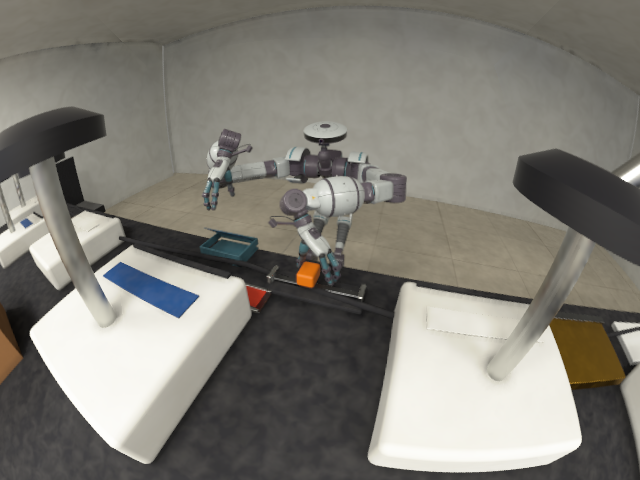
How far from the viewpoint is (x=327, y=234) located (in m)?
3.015

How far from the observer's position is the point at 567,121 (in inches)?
99.70

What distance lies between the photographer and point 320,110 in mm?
3929

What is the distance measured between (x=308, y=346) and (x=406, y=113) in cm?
389.3

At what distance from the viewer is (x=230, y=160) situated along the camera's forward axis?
963 mm

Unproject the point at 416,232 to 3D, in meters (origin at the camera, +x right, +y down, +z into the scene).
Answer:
(1.223, -0.095, 3.110)

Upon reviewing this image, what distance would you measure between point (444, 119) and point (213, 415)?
4.308 m

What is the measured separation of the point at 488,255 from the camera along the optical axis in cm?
266.9

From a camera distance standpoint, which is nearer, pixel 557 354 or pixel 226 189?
pixel 557 354

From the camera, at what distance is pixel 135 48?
3.147 m

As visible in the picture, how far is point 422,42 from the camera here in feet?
9.436

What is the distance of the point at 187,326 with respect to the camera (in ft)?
1.808

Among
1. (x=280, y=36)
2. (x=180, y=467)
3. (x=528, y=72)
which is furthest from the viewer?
(x=280, y=36)

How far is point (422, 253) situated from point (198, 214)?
3.043 metres

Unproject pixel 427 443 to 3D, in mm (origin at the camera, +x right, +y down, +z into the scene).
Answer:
(197, 373, 339)

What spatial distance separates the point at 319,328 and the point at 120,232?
1.207 m

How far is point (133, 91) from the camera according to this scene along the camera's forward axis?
3.560 m

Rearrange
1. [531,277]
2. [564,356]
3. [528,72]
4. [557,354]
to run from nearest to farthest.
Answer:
[557,354] < [564,356] < [531,277] < [528,72]

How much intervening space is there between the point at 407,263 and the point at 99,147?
531.3 cm

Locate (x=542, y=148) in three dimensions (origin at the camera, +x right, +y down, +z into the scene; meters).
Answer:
(3.695, -1.519, 2.957)

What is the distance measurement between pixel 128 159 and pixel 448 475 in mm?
5892

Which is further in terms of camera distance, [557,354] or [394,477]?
[557,354]

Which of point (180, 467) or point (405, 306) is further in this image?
point (405, 306)
